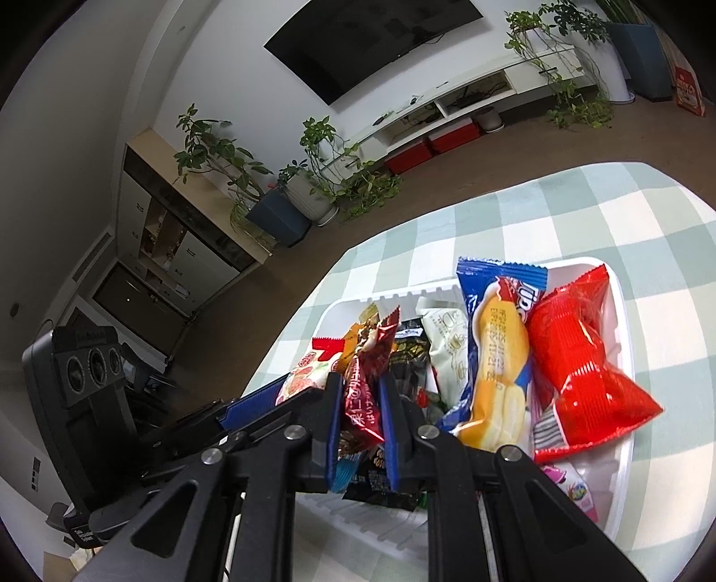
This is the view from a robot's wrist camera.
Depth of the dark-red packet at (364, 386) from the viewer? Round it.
about 4 inches

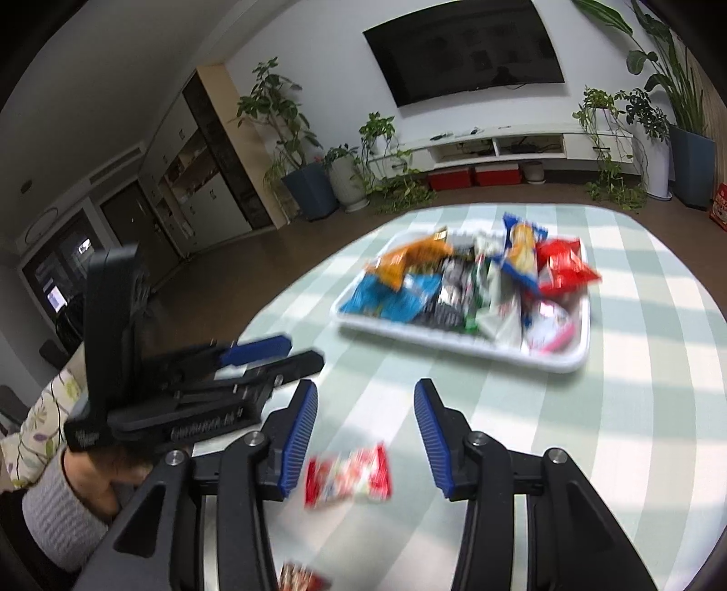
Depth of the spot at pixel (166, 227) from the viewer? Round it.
about 162 inches

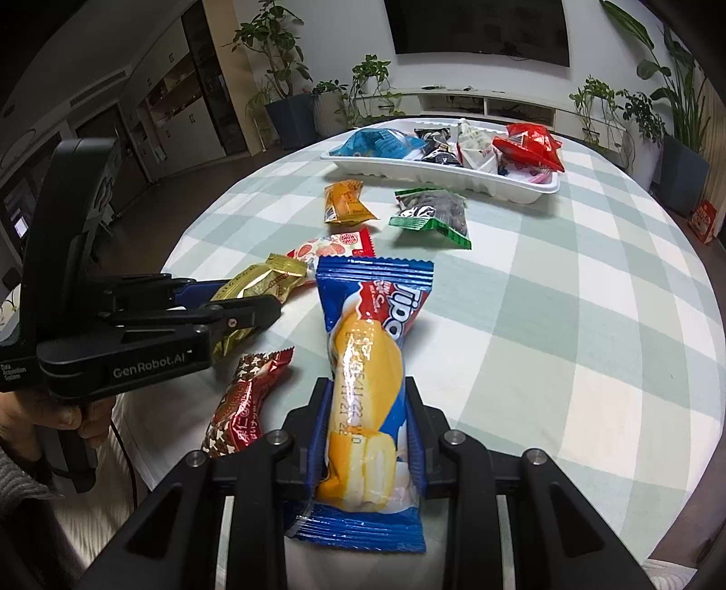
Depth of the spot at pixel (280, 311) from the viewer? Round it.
about 7 inches

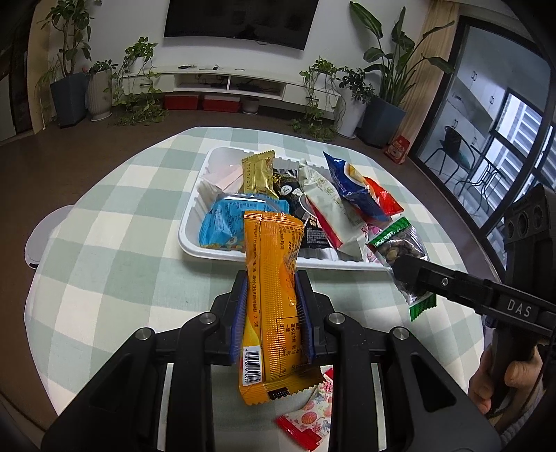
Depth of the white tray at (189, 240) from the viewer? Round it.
about 7 inches

